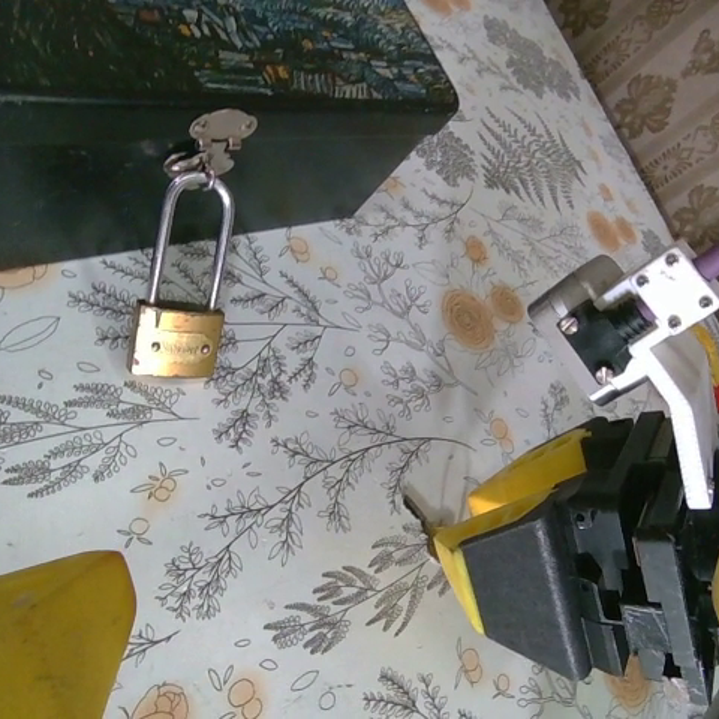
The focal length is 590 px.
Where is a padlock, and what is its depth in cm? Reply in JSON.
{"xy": [174, 340], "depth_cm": 20.4}
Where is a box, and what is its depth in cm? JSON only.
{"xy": [62, 105], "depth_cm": 14.2}
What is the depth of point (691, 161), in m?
0.606
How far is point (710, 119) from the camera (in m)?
0.585
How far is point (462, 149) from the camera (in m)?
0.406
